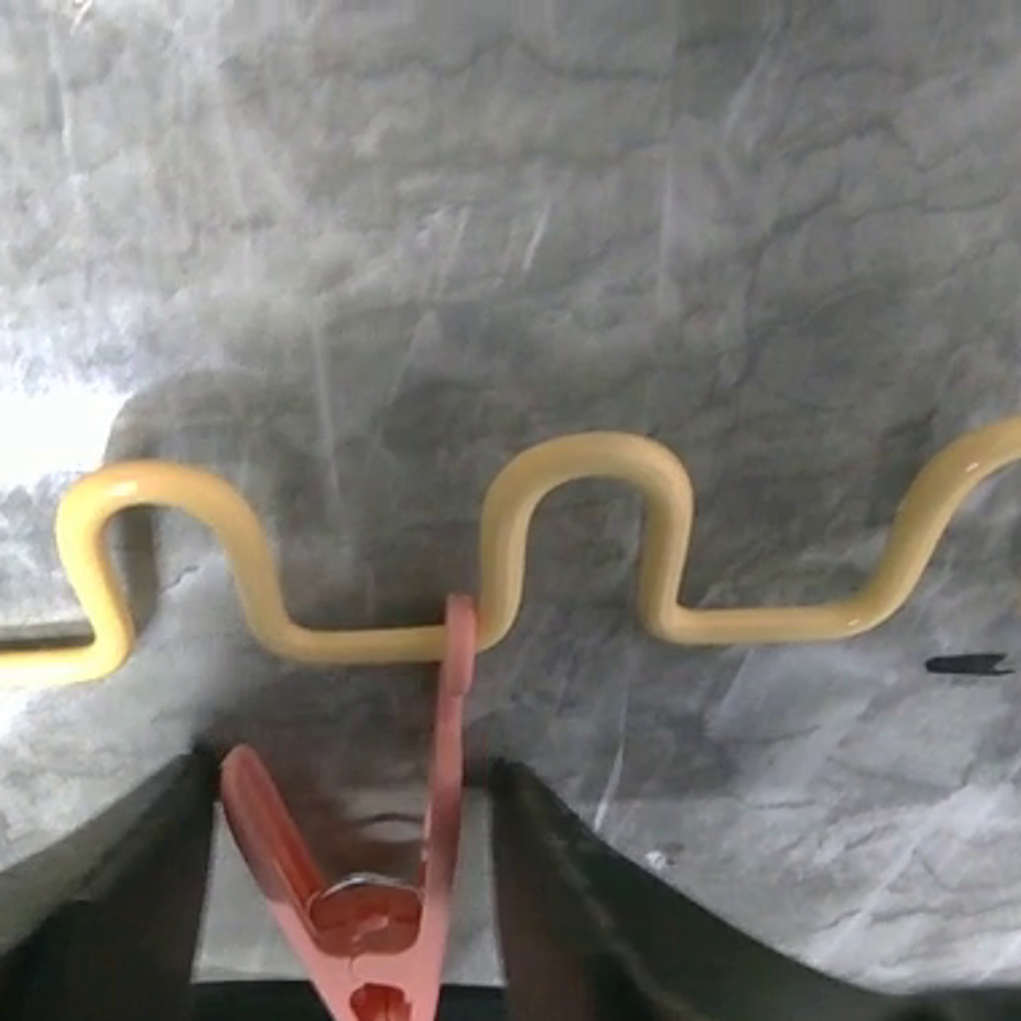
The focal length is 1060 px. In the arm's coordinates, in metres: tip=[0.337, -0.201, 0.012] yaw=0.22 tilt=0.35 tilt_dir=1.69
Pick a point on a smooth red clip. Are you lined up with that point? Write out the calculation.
Smooth red clip: pixel (370, 936)
Going straight down, the gripper lands at: (350, 767)
Offset right in the image ≈ 0.003 m
Offset up in the image ≈ -0.024 m
Image right, in the arm's axes = (cos(yaw), sin(yaw)) = (cos(0.22), sin(0.22)) = (0.976, 0.218)
Image up, in the arm's axes = (-sin(yaw), cos(yaw)) = (-0.218, 0.976)
Move = offset right · image right + offset up · image up = 0.003 · (0.976, 0.218) + (-0.024) · (-0.218, 0.976) = (0.008, -0.023) m
Target = tip + move = (0.337, -0.201) + (0.008, -0.023) = (0.345, -0.224) m
Distance to move = √(0.008² + (-0.023)²) = 0.024 m
Lined up (within 0.02 m)? 0.024 ≥ 0.02, so no
